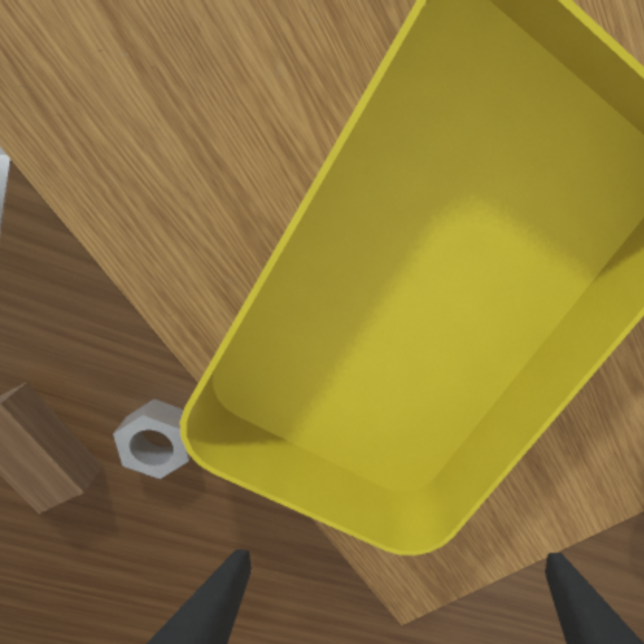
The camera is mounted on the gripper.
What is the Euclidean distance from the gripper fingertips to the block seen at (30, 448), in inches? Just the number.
10.9
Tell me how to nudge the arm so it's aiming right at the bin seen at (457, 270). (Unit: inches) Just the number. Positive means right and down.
[1.3, -0.7]
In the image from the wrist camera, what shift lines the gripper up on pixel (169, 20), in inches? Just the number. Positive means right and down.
[-4.2, -5.3]
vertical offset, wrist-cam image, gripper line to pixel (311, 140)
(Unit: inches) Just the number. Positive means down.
-3.4
